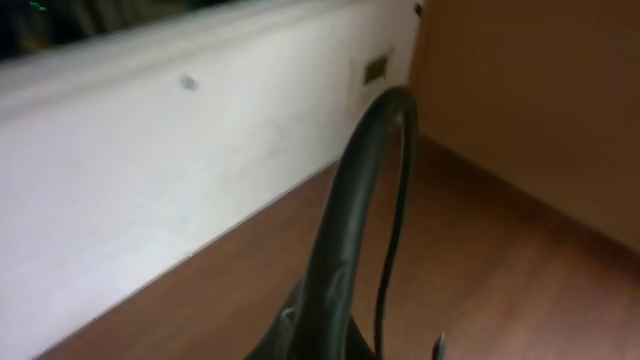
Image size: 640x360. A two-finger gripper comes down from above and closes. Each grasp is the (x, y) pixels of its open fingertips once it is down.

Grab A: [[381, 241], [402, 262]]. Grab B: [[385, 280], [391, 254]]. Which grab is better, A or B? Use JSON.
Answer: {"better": "A", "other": "too_narrow"}

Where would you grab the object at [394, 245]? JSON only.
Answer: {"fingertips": [[378, 261], [398, 267]]}

